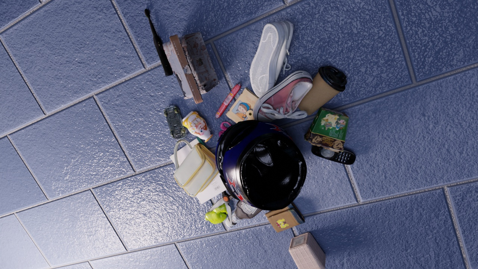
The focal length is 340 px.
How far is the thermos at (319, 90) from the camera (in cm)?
98.2
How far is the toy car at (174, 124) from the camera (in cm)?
117.3
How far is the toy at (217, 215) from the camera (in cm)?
127.4
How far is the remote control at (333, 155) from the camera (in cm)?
107.1
